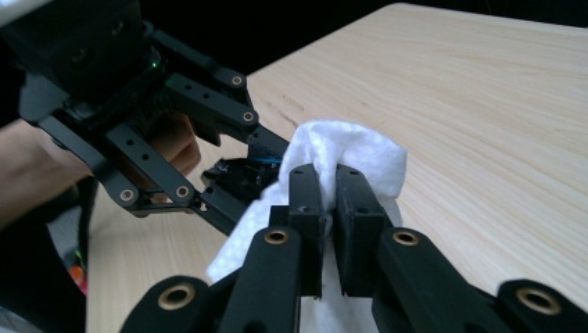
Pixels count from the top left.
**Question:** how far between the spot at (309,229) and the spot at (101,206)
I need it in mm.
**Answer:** 376 mm

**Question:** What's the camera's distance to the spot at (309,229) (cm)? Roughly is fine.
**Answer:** 7 cm

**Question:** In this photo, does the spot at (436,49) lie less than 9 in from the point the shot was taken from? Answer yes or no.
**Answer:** No

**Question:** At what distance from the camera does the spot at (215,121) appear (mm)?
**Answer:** 155 mm

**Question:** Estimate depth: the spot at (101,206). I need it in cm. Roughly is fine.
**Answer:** 36 cm

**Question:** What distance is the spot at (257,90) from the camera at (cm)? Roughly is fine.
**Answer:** 47 cm

